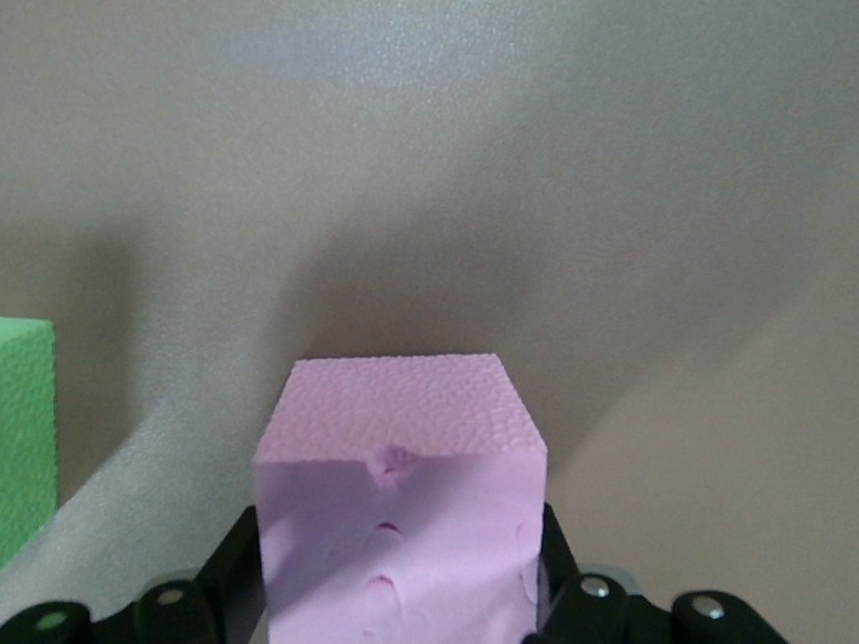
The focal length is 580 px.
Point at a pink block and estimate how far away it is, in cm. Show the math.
Position in the image: (402, 466)
Opposite edges: (259, 511), (541, 511)
Span in the image = 541 - 259 = 282 px
Physical span ≈ 5.8 cm
Depth = focal length · physical span / span in the image = 580 · 5.8 / 282 = 11.9 cm
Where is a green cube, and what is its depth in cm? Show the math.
Position in the image: (6, 354)
Opposite edges: (8, 319), (8, 561)
Span in the image = 561 - 319 = 242 px
Physical span ≈ 6.3 cm
Depth = focal length · physical span / span in the image = 580 · 6.3 / 242 = 15.1 cm
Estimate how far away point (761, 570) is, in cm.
20.8
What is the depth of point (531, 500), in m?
0.119
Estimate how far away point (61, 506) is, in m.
0.172
